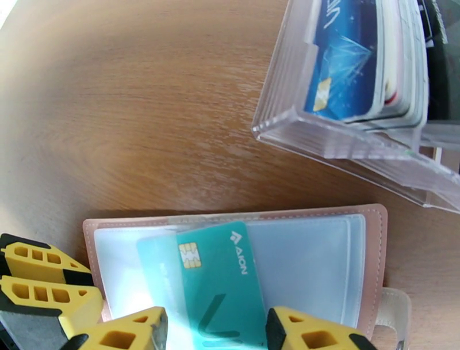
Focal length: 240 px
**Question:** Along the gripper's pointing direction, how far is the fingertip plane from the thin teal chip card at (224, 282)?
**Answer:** 1.7 cm or so.

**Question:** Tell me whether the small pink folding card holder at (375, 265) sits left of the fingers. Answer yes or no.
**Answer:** No.

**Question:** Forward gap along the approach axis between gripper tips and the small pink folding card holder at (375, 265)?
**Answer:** About 1.0 cm.

